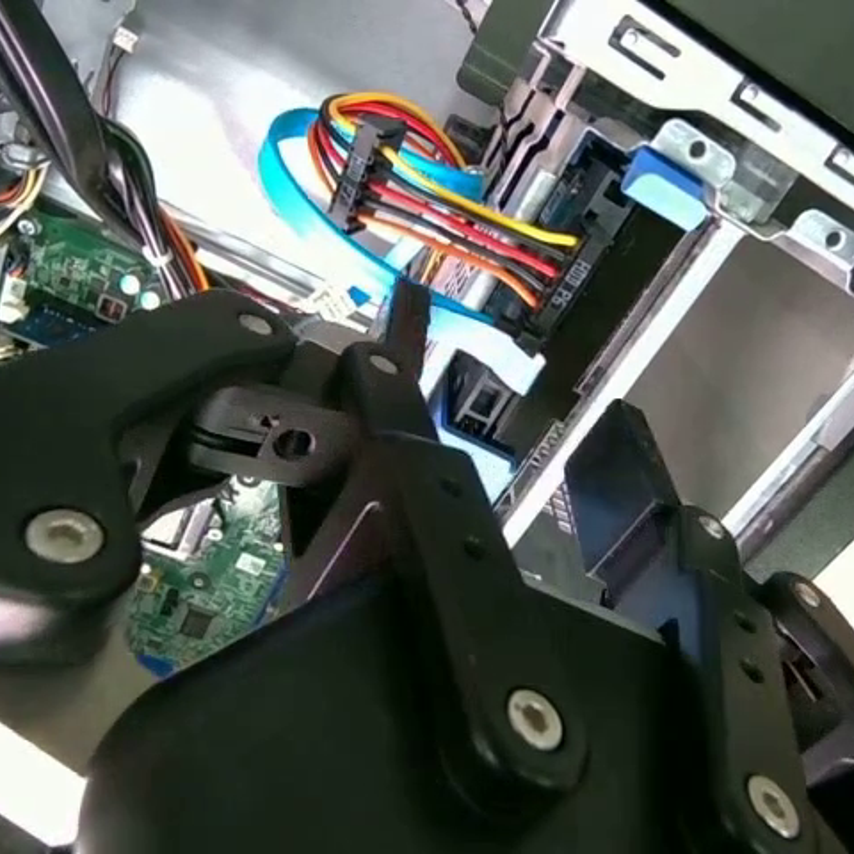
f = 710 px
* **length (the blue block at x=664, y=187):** 0.7 inches.
